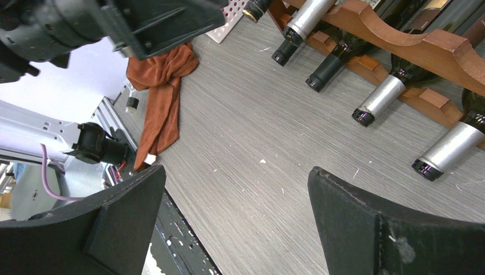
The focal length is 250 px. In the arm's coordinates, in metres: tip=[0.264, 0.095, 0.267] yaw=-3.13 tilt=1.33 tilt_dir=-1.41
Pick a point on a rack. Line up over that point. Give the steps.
Rack: pixel (441, 51)
Spot straight below the gripper: (329, 214)
Offset right in the picture ~ 0.141 m
Offset up in the picture ~ 0.105 m
Picture right, in the arm's axes = (cos(yaw), sin(yaw)) = (cos(-3.13), sin(-3.13)) = (-1.000, -0.012)
Picture up, in the arm's axes = (-sin(yaw), cos(yaw)) = (0.012, -1.000)
Move = offset right * picture right + offset up * picture up = 0.141 * (-1.000, -0.012) + 0.105 * (0.012, -1.000) = (-0.140, -0.107) m
Goal = tip + move = (0.264, 0.095) + (-0.140, -0.107) = (0.124, -0.012) m
Length of the move = sqrt((-0.140)**2 + (-0.107)**2) = 0.176 m
Lined up before the move (within 0.02 m)? 0.176 >= 0.02, so no
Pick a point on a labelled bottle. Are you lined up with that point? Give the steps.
Labelled bottle: pixel (255, 12)
Spot straight below the gripper: (329, 214)
Offset right in the picture ~ -0.031 m
Offset up in the picture ~ 0.265 m
Picture right, in the arm's axes = (cos(yaw), sin(yaw)) = (cos(-3.13), sin(-3.13)) = (-1.000, -0.012)
Picture up, in the arm's axes = (-sin(yaw), cos(yaw)) = (0.012, -1.000)
Move = offset right * picture right + offset up * picture up = -0.031 * (-1.000, -0.012) + 0.265 * (0.012, -1.000) = (0.034, -0.265) m
Goal = tip + move = (0.264, 0.095) + (0.034, -0.265) = (0.298, -0.170) m
Length of the move = sqrt(0.034**2 + (-0.265)**2) = 0.267 m
Lined up (within 0.02 m)? 0.267 >= 0.02, so no
